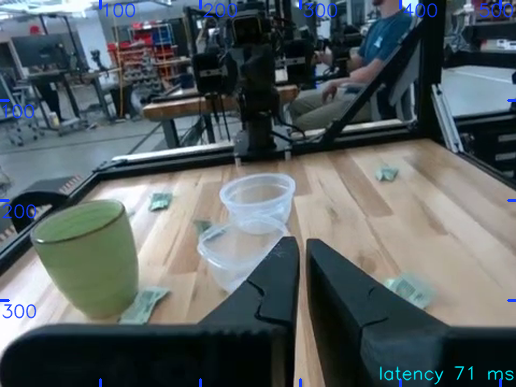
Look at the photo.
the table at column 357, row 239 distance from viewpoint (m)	0.44
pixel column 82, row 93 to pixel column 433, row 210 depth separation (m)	4.39
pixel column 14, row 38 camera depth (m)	4.14
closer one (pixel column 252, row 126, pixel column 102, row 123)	pixel column 252, row 126
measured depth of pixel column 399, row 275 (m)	0.37
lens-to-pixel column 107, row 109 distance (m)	4.62
